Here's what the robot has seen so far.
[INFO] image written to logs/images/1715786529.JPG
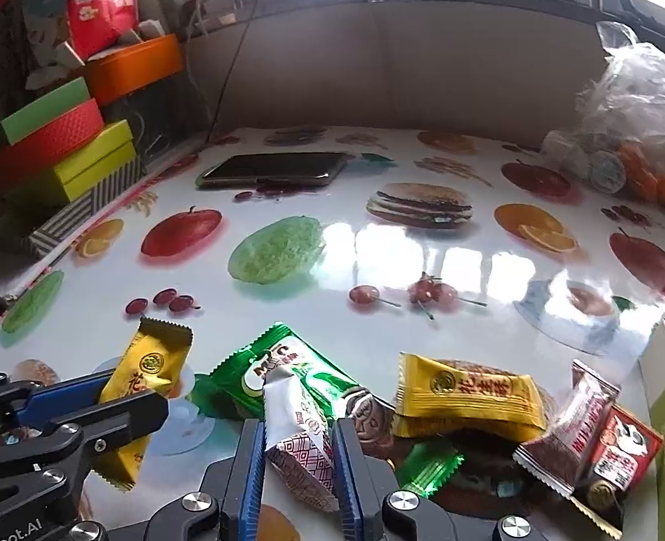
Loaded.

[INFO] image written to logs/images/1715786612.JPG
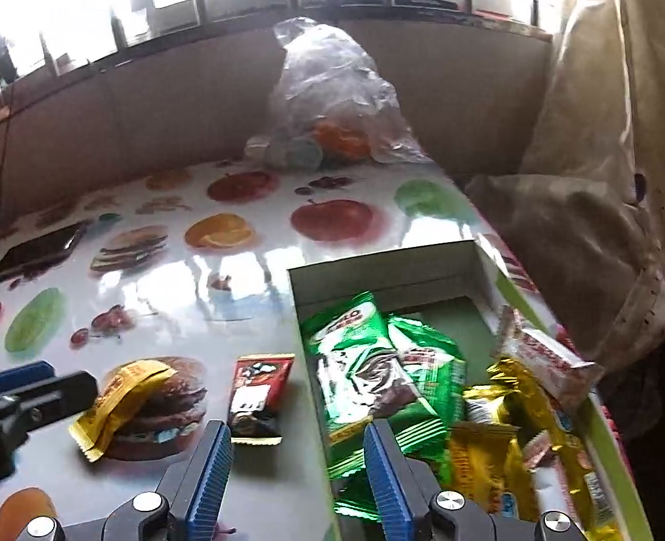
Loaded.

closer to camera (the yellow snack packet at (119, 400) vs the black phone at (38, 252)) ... yellow snack packet
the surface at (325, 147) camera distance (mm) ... 462
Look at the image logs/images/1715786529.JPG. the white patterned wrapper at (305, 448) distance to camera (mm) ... 98
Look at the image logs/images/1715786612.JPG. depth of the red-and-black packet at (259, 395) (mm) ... 200
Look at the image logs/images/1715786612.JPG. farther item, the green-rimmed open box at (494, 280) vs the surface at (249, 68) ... surface at (249, 68)
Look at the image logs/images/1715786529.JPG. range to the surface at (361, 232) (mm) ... 298
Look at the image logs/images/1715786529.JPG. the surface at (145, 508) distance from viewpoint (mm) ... 137
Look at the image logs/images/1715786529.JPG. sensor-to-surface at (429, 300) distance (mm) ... 231
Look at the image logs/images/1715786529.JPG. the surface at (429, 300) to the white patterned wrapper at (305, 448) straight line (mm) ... 153
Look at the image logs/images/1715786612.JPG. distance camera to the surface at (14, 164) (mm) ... 476
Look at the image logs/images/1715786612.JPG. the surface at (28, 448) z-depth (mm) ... 177
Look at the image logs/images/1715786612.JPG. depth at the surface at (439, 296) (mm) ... 273
